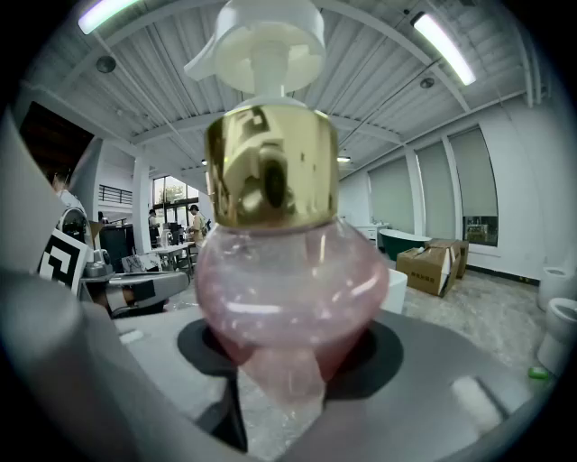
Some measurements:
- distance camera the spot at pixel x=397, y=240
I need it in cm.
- approx. 249.5 cm
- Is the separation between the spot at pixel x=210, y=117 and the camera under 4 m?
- yep
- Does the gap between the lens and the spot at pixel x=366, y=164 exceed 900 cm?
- nope
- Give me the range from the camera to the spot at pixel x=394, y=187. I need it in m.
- approx. 3.114 m
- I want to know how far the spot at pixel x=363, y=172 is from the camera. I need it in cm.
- approx. 410.1 cm
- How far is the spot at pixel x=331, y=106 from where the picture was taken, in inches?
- approx. 67.8 in
